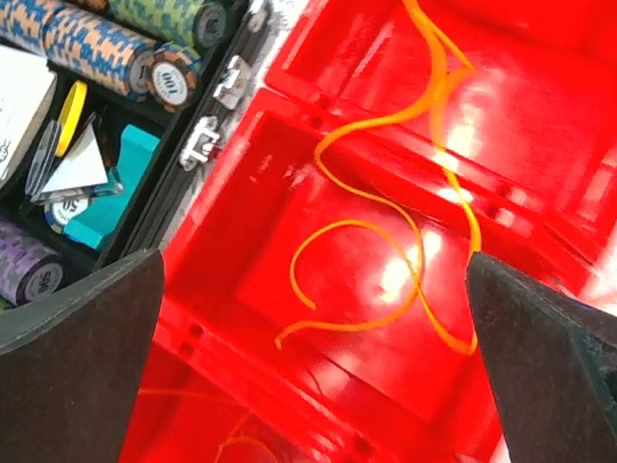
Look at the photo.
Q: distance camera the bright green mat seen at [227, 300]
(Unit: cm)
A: not in the image
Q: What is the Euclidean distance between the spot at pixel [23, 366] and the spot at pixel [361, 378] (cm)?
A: 23 centimetres
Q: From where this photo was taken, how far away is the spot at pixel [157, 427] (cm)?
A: 32 centimetres
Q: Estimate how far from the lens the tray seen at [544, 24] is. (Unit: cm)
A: 27 centimetres
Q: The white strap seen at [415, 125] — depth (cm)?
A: not visible
